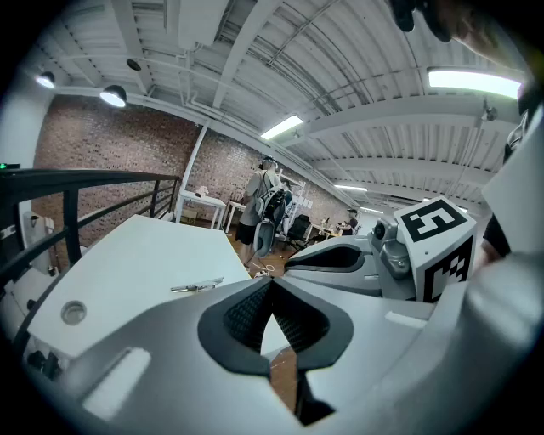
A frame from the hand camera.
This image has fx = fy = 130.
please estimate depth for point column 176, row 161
2.48 m
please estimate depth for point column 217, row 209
2.71 m
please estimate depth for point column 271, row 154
3.59 m
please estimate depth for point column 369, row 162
2.59 m
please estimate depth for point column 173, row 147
2.36 m
